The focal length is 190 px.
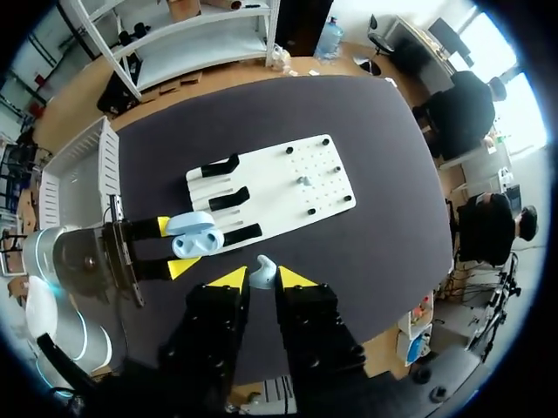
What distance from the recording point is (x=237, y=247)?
310mm

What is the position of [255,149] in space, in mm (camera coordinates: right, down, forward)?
(-25, -103, 342)

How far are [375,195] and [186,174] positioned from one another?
390mm

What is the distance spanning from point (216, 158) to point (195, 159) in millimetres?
42

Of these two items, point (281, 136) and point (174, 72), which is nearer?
point (281, 136)

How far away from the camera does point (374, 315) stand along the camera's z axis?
0.314 meters

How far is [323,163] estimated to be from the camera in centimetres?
34.3

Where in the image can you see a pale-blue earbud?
(263, 269)

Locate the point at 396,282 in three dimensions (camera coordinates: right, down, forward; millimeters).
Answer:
(303, 189, 328)

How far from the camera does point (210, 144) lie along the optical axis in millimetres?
337

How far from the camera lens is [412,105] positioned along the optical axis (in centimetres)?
131.9

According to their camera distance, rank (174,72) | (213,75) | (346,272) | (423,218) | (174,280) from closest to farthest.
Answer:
(174,280) → (346,272) → (423,218) → (174,72) → (213,75)

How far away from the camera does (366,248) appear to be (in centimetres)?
33.3

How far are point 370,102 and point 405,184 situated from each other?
0.238m

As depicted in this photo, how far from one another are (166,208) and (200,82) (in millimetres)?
1345

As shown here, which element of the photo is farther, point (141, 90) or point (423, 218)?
point (141, 90)

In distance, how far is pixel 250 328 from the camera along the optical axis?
11.54 inches

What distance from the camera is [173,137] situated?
0.334 metres
